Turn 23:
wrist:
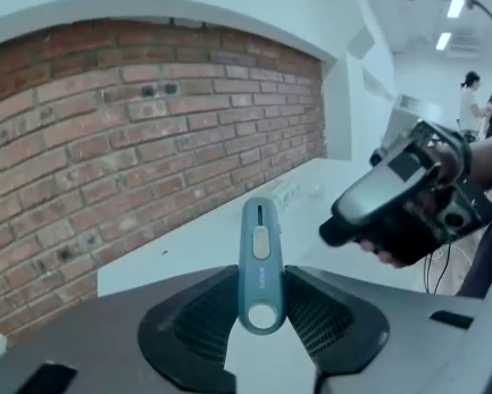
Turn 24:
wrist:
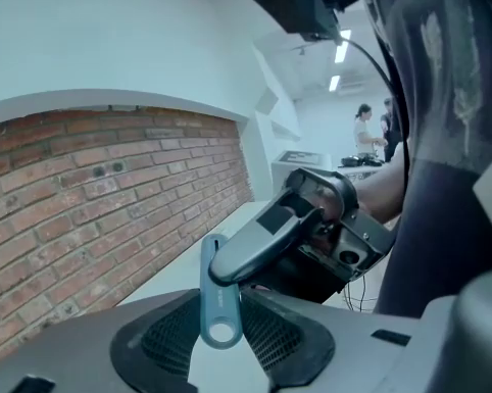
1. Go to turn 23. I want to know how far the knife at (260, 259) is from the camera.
approx. 104 millimetres
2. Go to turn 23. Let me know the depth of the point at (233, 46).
approx. 527 millimetres
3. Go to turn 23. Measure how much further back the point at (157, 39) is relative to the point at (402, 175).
approx. 279 millimetres
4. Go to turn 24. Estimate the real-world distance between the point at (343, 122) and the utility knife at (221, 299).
approx. 6254 millimetres
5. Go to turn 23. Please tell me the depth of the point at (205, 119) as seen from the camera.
approx. 545 millimetres
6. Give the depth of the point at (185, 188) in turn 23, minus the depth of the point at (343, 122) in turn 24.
-4177 millimetres
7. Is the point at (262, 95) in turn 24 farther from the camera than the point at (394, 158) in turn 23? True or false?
true
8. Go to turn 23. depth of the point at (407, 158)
approx. 89 millimetres
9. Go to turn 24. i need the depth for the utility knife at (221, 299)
approx. 95 millimetres
